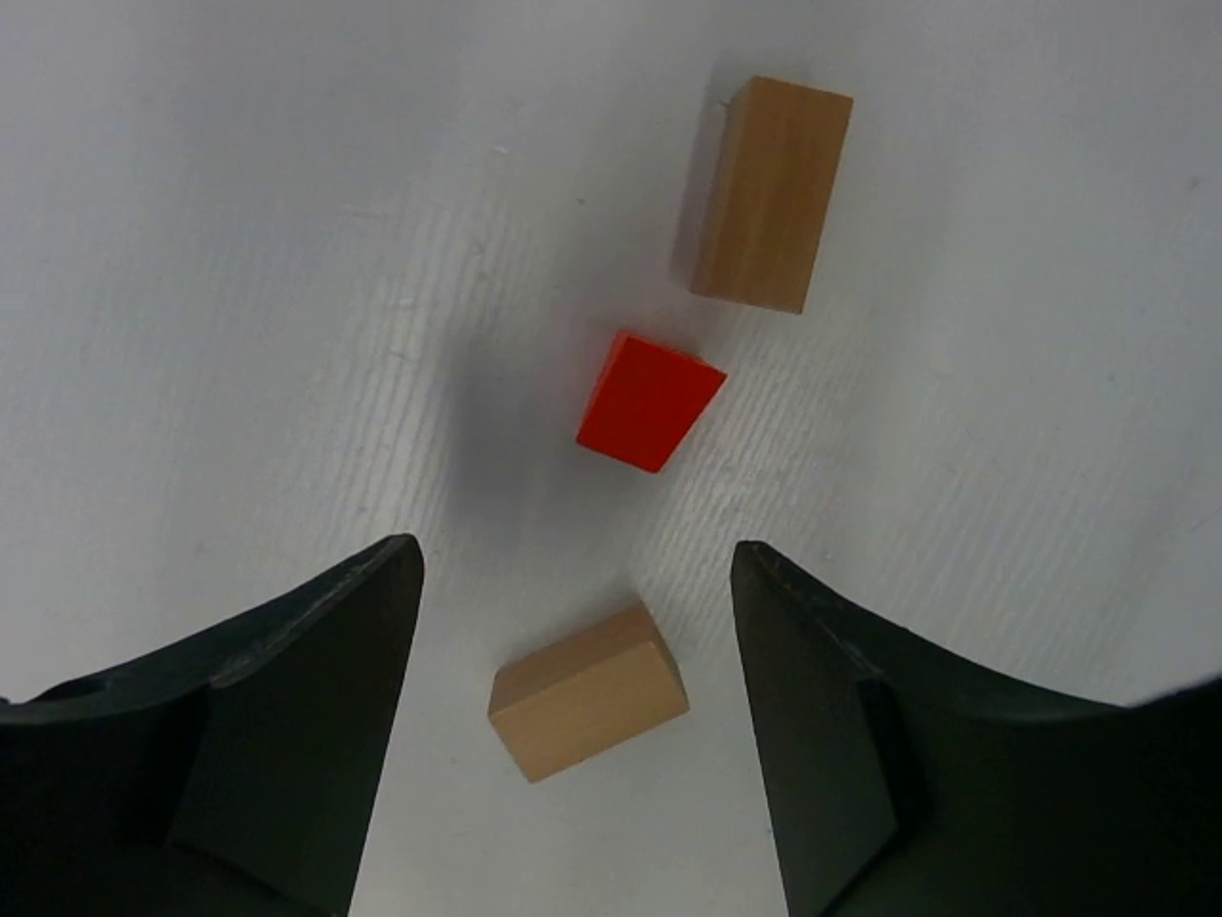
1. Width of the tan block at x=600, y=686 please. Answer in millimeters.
Around 31mm
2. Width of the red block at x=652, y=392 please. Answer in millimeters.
Around 26mm
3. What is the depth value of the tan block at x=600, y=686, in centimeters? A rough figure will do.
Around 20cm
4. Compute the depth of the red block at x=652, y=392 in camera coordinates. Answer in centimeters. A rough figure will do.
Around 18cm
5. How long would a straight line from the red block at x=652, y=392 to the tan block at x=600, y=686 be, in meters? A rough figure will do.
Around 0.08m
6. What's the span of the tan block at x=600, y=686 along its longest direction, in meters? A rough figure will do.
Around 0.05m
